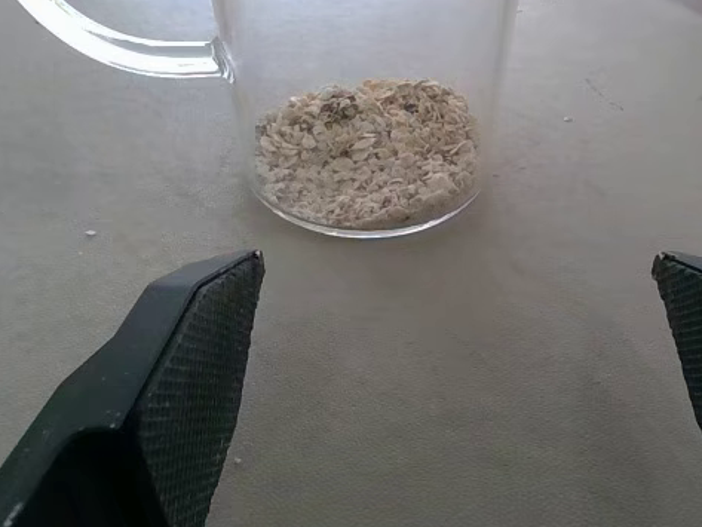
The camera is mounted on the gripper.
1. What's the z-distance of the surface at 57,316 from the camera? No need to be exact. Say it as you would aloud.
Fourteen centimetres.
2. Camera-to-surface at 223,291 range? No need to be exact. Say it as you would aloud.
Nine centimetres.
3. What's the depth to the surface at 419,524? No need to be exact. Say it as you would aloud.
Ten centimetres.
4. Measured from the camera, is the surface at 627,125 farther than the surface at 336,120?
Yes.
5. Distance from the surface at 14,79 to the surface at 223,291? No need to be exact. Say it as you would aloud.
Seventeen centimetres.
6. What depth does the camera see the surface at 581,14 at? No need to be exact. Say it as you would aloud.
Twenty-three centimetres.
